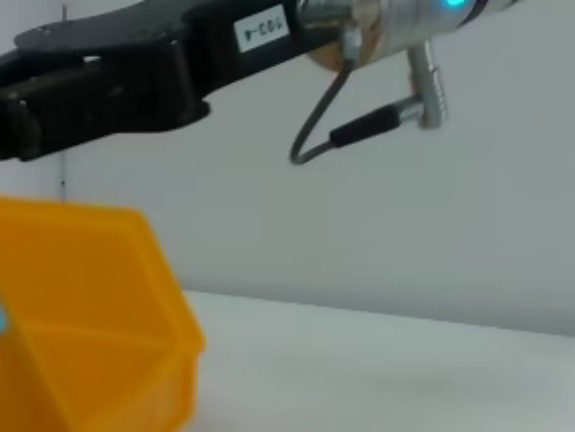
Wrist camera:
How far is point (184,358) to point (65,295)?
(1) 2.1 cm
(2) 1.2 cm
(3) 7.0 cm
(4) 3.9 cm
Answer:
3
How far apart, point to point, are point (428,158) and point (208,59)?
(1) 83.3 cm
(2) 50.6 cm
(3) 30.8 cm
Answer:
2
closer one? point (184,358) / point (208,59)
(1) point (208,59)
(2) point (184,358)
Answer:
1
